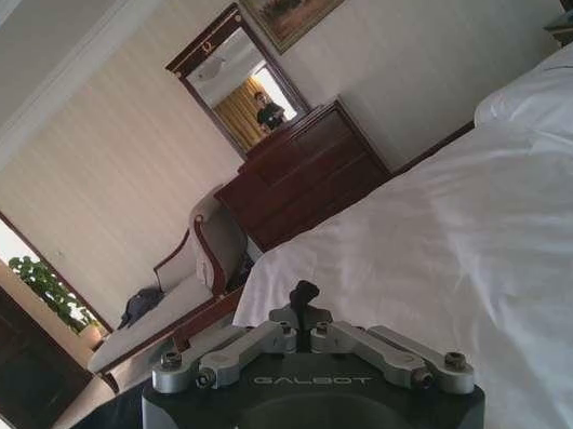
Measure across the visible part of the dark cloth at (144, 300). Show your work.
True span ≈ 44.8 cm
Edge pixels: (121, 319), (158, 290)
Span in the image = √((158 - 121)² + (319 - 290)²) = 47 px
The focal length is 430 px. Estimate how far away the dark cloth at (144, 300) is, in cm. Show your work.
Depth = focal length · true span / span in the image = 430 · 44.8 / 47 = 409.9 cm
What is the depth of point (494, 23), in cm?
300.4
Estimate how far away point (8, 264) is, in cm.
474.3
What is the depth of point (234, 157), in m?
3.66
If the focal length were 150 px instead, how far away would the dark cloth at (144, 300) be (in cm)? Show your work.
Depth = focal length · true span / span in the image = 150 · 44.8 / 47 = 143.0 cm
